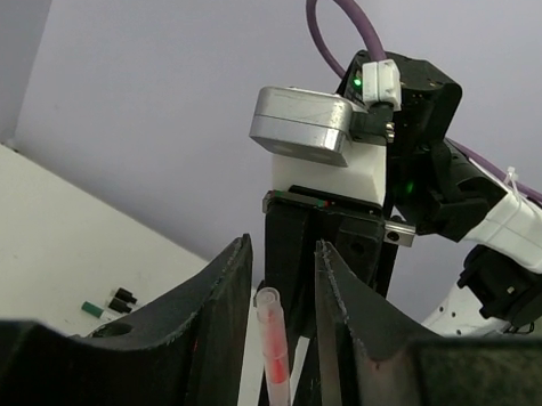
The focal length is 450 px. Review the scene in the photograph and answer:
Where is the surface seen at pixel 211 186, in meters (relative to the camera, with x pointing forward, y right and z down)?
(0.861, -0.112, -0.032)

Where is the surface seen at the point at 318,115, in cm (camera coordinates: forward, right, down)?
(18.7, 2.0, -3.7)

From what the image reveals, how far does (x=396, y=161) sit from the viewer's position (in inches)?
11.17

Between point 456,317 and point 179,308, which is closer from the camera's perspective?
point 179,308

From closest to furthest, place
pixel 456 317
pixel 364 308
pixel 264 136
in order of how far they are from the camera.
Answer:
pixel 364 308
pixel 264 136
pixel 456 317

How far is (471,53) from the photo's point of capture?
2.257 feet

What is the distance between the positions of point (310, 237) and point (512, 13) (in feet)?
2.08

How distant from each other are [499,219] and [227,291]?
352mm

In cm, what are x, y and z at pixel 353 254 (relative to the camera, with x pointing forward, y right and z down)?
(21.3, 4.0, 2.5)

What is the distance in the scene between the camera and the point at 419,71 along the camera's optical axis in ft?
0.89

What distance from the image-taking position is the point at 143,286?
753 millimetres

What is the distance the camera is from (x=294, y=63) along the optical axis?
2.426 ft

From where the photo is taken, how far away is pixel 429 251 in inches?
32.94

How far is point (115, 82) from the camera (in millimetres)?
811

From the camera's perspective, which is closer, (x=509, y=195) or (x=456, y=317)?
(x=509, y=195)

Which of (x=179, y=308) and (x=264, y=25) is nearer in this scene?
(x=179, y=308)

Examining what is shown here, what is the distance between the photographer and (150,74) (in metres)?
0.79

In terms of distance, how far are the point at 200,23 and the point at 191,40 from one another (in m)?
0.03

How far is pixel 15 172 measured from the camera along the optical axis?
2.680 ft

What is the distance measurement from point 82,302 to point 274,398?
0.55m

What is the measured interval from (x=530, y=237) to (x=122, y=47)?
0.69m

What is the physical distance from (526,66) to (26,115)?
2.933 ft

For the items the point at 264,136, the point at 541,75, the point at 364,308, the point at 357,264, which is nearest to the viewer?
the point at 364,308
